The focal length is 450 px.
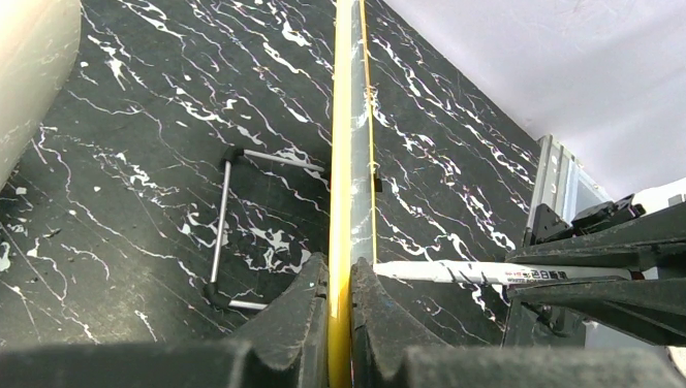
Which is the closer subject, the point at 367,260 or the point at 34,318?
the point at 367,260

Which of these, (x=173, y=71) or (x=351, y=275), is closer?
(x=351, y=275)

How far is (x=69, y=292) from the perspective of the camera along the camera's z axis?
0.997 feet

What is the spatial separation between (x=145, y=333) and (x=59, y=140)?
0.168 m

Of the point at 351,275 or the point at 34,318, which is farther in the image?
the point at 34,318

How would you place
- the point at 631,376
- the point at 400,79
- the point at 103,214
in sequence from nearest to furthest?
the point at 631,376 → the point at 103,214 → the point at 400,79

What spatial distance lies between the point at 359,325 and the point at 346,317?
3.2 cm

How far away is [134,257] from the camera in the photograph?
0.338m

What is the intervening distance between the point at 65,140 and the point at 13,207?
0.224 ft

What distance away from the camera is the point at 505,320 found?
0.519 meters

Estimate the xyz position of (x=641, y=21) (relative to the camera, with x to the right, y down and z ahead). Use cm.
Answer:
(43.1, -25.0, 64.3)

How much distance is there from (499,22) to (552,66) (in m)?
0.114

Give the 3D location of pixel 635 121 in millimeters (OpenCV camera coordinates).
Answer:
(487, -121, 736)

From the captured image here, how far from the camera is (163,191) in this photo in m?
0.377

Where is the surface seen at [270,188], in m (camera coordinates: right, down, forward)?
(-0.071, -0.005, 0.436)

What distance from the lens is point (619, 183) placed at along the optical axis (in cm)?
81.6

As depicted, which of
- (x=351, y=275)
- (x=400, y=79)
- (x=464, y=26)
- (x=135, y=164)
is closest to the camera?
(x=351, y=275)

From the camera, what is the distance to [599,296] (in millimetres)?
181

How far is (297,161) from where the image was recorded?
1.535ft

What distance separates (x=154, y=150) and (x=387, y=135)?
0.288 meters

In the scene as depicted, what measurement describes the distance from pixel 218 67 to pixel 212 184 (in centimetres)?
14.6

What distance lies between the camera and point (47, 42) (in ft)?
0.683

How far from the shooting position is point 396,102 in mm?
618
